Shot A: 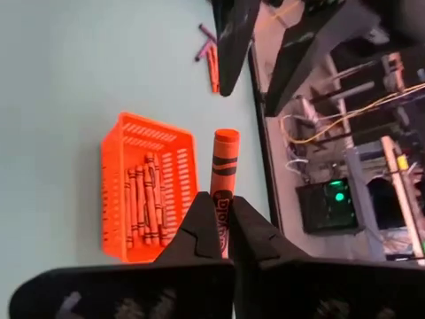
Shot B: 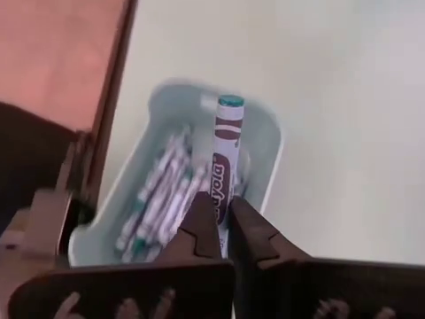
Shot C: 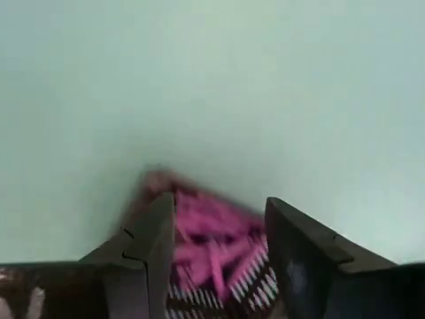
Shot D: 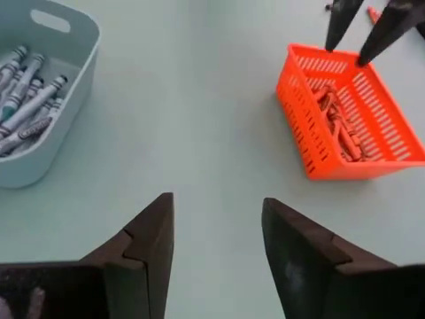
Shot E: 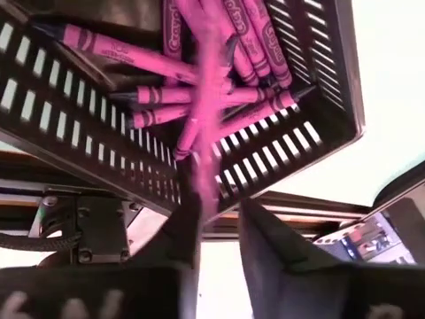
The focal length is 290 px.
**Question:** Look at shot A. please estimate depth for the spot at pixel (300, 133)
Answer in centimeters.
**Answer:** 341.5

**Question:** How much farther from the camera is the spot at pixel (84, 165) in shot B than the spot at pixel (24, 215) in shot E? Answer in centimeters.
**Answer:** 5.2

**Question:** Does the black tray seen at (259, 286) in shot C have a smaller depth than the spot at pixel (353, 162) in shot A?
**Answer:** yep

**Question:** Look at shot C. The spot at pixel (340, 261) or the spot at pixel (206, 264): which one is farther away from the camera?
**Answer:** spot at pixel (206, 264)

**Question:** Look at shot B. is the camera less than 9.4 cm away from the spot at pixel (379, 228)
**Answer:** nope

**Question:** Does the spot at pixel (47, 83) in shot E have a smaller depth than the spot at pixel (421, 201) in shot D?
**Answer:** yep

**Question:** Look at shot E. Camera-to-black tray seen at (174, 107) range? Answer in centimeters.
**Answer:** 16.7

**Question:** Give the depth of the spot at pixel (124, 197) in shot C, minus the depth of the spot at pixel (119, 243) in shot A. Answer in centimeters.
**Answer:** -4.0

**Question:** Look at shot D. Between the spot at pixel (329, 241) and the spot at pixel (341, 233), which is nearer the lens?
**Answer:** spot at pixel (329, 241)

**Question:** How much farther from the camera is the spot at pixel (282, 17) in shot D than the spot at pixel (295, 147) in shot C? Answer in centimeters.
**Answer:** 19.7

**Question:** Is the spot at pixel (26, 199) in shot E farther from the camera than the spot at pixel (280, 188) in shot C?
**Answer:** nope

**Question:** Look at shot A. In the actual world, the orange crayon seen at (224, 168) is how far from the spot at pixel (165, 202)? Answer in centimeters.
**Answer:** 27.7

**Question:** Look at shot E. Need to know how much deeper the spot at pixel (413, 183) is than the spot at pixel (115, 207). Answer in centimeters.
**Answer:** 20.0

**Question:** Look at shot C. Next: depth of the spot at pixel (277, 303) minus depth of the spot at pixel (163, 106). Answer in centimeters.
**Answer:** 4.5

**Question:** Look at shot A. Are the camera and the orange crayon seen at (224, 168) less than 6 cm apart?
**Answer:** nope

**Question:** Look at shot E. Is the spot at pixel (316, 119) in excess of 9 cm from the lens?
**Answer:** yep

